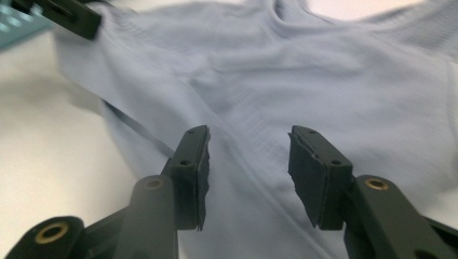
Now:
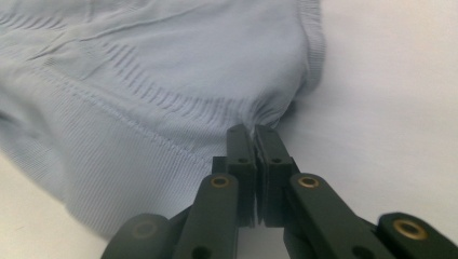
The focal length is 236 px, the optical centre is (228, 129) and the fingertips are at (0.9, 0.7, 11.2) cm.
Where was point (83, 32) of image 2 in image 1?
[217, 63]
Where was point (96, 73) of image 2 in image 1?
[225, 111]
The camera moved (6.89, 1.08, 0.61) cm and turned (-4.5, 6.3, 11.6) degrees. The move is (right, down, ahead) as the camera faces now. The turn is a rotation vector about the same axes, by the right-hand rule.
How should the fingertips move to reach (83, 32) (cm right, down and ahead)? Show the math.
In image 1: (217, 63)
Lens distortion: small
Corrected for the turn = (217, 63) rotated by (4.5, -6.3, -11.6) degrees = (175, 48)
Disparity in x = 175 - 83 = 92 px
Pixels from centre = 175 - 228 = -53 px
Depth = (focal length × move right - pixels from centre × move ahead) / disparity = (236 × 6.89 - (-53) × 0.61) / 92 = (1626.04 - (-32.33)) / 92 = 1658.37 / 92 = 18.0 cm
Right of the camera ≈ -11.2 cm
Down from the camera ≈ -7.5 cm
From the fingertips = (right, down, depth) - fingertips = (-11.2, -7.5, 18.0) - (0.9, 0.7, 11.2) = (-12.1, -8.2, 6.8) cm
Between the fingers? no
